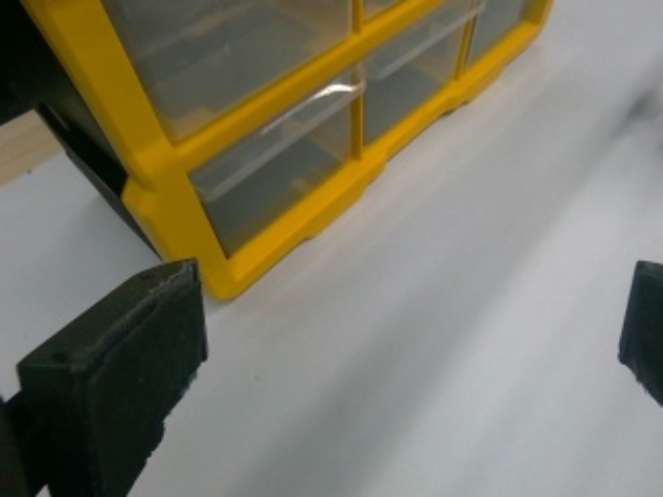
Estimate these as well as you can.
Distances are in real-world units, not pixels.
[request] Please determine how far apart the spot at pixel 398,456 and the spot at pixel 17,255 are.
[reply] 27.9 cm
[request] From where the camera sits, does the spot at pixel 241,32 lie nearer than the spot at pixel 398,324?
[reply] yes
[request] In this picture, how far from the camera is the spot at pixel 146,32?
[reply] 15.5 cm
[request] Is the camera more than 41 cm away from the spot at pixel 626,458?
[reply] no
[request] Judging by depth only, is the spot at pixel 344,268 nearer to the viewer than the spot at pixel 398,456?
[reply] no
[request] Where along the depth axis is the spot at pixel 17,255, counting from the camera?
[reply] 31.7 cm
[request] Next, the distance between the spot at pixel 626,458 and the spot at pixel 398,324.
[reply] 14.2 cm
